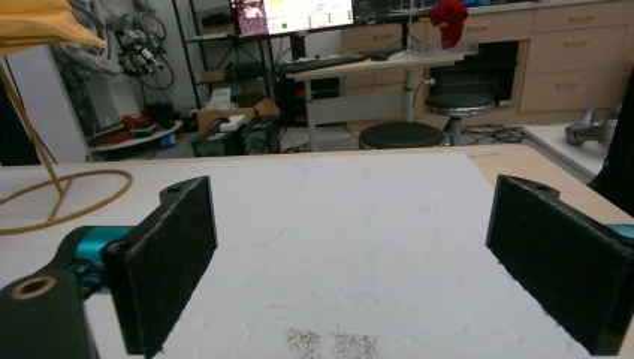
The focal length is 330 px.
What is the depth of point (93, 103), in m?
2.678
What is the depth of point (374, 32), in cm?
234.4
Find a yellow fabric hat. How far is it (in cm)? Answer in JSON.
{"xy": [38, 21], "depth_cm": 27.9}
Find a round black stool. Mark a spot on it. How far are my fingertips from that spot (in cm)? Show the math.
Where the fingertips would meet: pixel (342, 198), depth ~ 11.2 cm
Round black stool: pixel (398, 135), depth ~ 120.1 cm
Ahead = object depth - fingertip depth = 120.1 - 11.2 = 108.9 cm
Right of the fingertips ~ 29.4 cm
Down from the fingertips ~ -16.8 cm
Distance = sqrt(ahead**2 + right**2 + down**2) = sqrt(108.9**2 + 29.4**2 + (-16.8)**2) = 114.0 cm
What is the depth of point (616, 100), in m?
2.264
